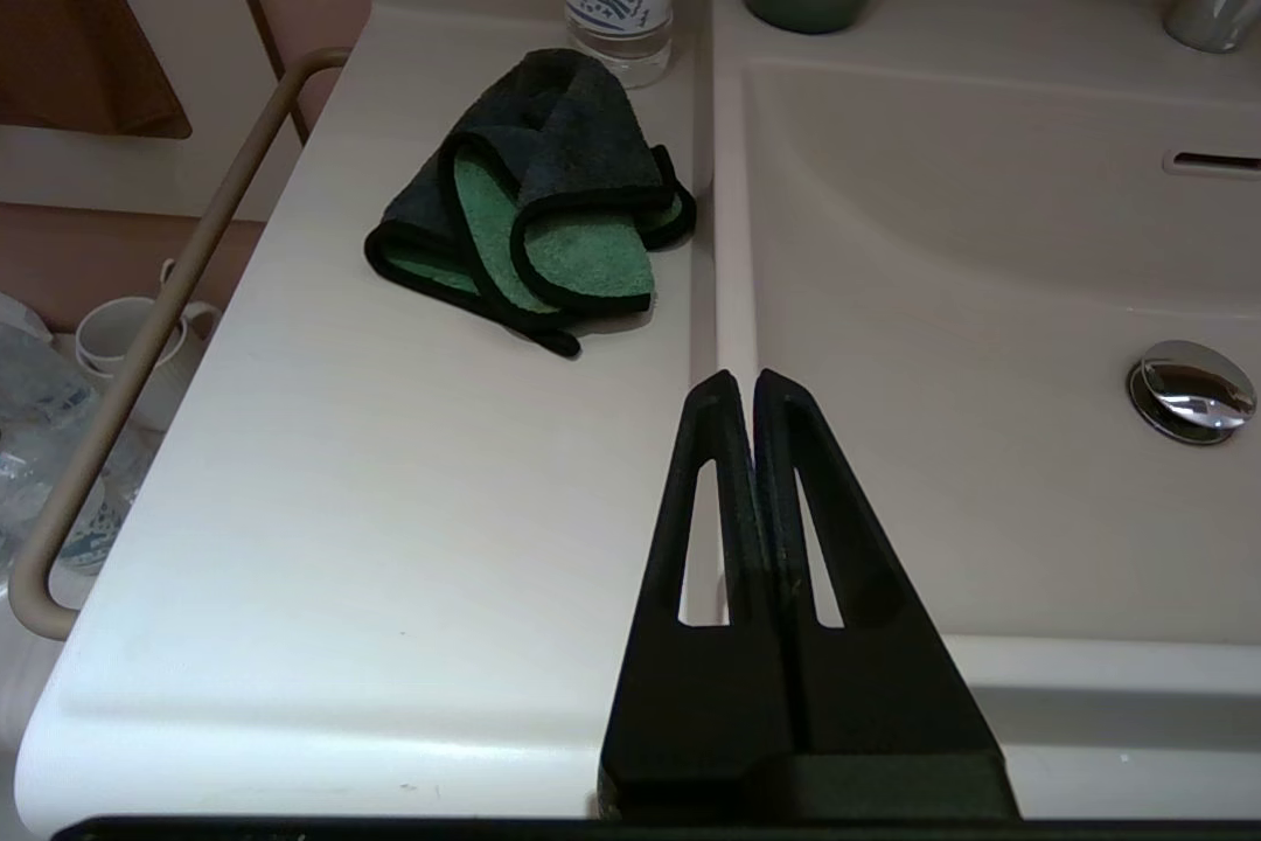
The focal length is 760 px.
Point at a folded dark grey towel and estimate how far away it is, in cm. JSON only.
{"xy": [528, 192], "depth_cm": 34.5}
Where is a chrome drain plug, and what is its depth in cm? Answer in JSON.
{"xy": [1195, 388], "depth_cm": 43.8}
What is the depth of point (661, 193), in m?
0.375
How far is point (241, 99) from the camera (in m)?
0.574
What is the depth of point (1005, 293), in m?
0.481
